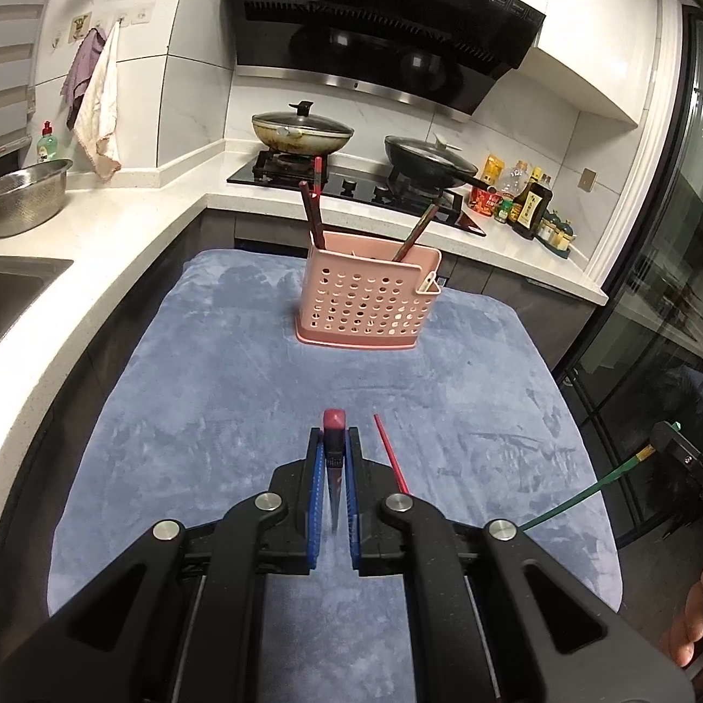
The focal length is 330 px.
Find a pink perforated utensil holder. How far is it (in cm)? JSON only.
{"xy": [361, 300], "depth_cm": 42.8}
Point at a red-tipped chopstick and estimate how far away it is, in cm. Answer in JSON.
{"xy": [382, 432], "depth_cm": 38.5}
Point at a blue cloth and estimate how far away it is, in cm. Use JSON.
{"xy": [219, 398], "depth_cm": 37.4}
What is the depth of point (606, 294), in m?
0.917
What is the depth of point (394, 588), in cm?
25.3
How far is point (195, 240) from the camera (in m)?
0.751
